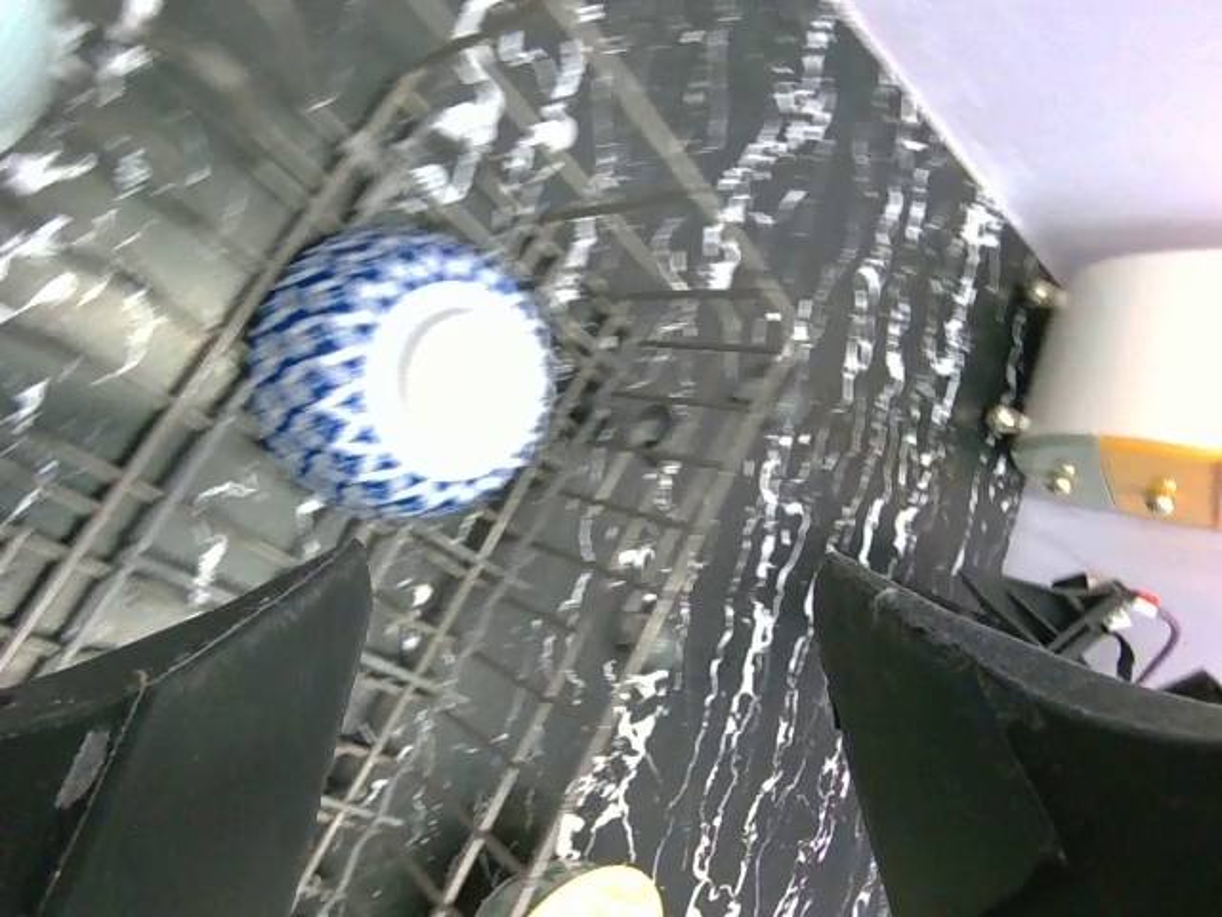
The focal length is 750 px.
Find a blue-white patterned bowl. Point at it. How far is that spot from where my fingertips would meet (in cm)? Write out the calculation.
Where the fingertips would meet: pixel (588, 558), depth ~ 14.9 cm
Blue-white patterned bowl: pixel (401, 354), depth ~ 24.7 cm
Ahead = object depth - fingertip depth = 24.7 - 14.9 = 9.8 cm
Right of the fingertips ~ -6.3 cm
Down from the fingertips ~ -5.5 cm
Straight-line distance = sqrt(ahead**2 + right**2 + down**2) = sqrt(9.8**2 + (-6.3)**2 + (-5.5)**2) = 12.9 cm
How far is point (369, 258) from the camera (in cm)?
25.6
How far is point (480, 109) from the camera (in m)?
0.317
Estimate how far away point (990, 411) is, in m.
0.687
